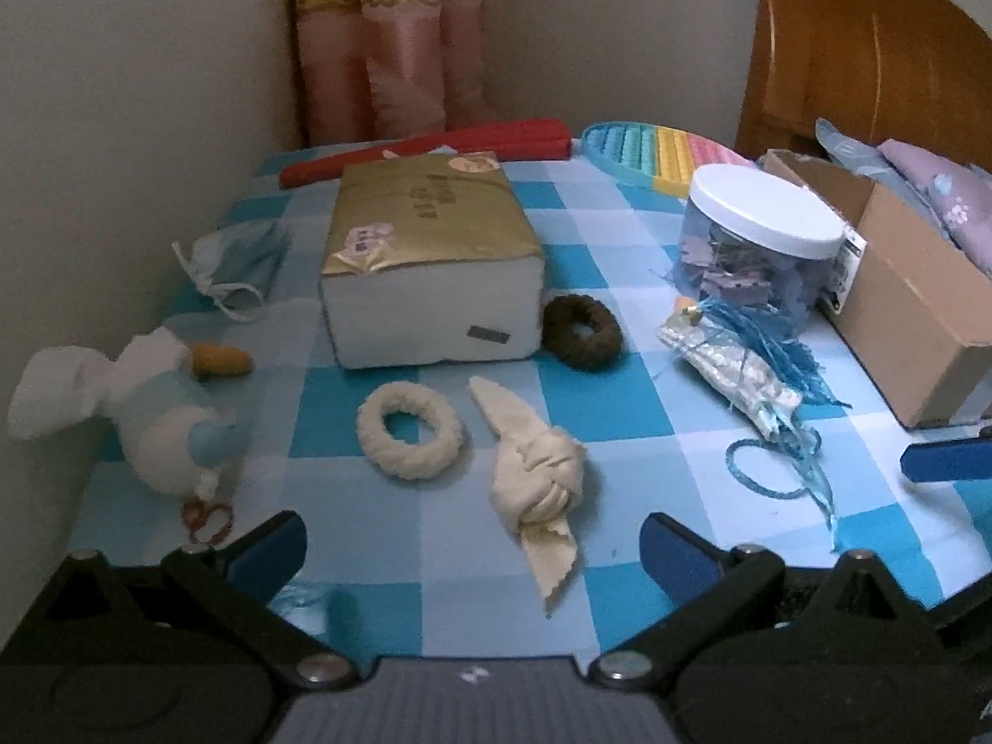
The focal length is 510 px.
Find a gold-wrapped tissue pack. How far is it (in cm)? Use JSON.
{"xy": [429, 257], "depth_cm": 19.6}
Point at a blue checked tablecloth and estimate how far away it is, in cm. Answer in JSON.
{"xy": [412, 594], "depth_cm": 15.8}
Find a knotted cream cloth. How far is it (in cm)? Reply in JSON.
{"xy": [535, 477], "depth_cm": 16.5}
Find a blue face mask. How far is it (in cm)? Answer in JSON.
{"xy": [240, 260], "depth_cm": 26.2}
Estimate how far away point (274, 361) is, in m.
0.24
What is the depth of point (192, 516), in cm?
17.4
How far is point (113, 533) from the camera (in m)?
0.17
